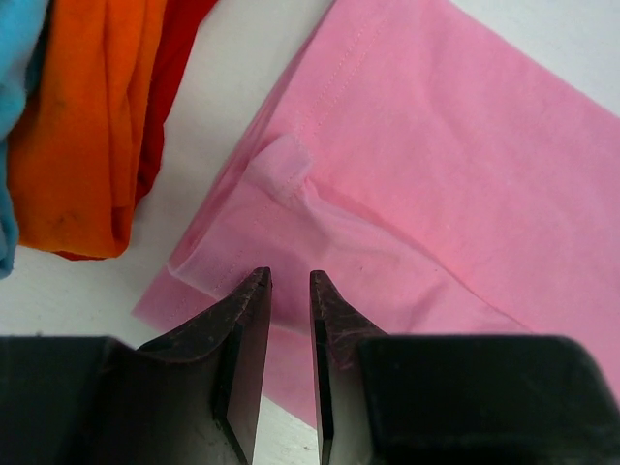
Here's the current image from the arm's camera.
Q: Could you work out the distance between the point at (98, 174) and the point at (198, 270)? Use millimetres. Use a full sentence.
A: The point at (98, 174) and the point at (198, 270) sit about 64 mm from each other.
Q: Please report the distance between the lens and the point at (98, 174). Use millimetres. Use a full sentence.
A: The point at (98, 174) lies at roughly 128 mm from the camera.
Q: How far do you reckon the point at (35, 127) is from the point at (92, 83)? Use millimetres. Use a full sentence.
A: The estimated distance from the point at (92, 83) to the point at (35, 127) is 23 mm.
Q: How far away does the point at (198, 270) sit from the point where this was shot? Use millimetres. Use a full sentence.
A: The point at (198, 270) is at a depth of 177 mm.
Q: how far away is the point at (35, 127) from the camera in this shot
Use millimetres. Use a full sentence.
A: The point at (35, 127) lies at roughly 122 mm from the camera.
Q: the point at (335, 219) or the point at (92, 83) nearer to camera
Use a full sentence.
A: Comparing how far the point at (335, 219) and the point at (92, 83) are from the camera, the nearer is the point at (92, 83).
